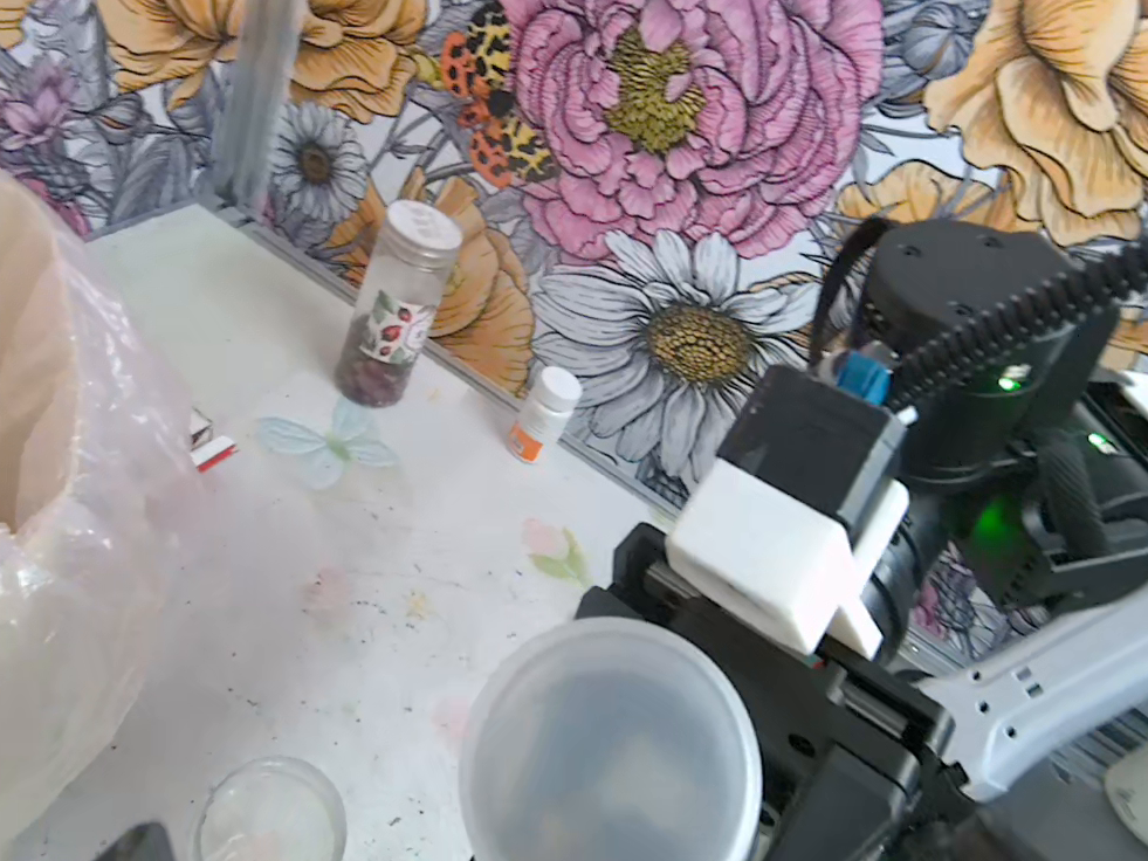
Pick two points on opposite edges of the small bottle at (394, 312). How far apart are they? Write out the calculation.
Actual size ≈ 17.6 cm
Edges: (364, 405), (431, 205)
Size in the image = √((431 - 364)² + (405 - 205)²) = 211 px
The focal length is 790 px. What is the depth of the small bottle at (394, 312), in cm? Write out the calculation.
Depth = focal length × actual size / size in the image = 790 × 17.6 / 211 = 65.9 cm
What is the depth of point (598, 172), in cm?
75.0
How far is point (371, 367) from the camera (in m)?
0.688
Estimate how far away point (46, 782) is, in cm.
22.9
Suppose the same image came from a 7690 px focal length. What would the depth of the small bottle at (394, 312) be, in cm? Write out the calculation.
Depth = focal length × actual size / size in the image = 7690 × 17.6 / 211 = 641.4 cm
